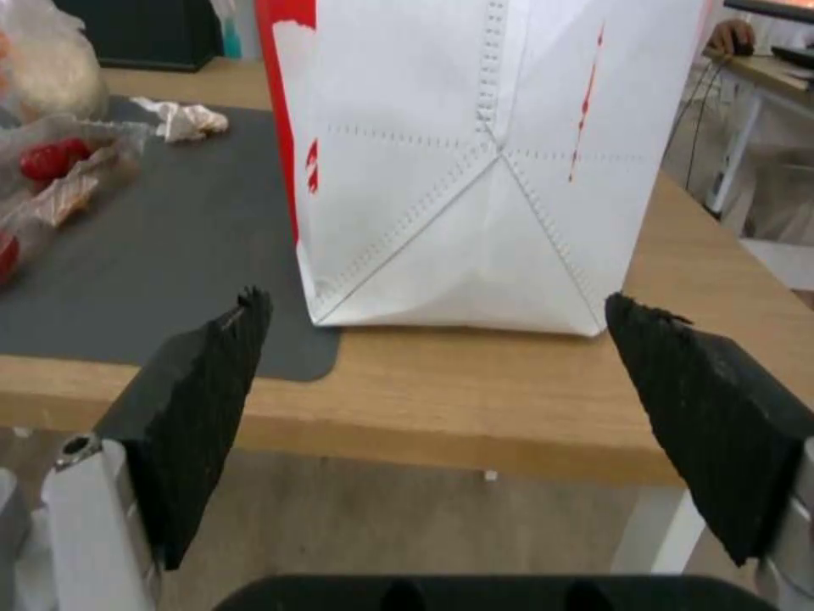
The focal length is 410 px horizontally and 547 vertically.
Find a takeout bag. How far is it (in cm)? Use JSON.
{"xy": [473, 142], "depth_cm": 22.2}
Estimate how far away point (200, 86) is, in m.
0.622
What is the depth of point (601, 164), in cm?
23.1
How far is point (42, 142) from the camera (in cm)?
38.4
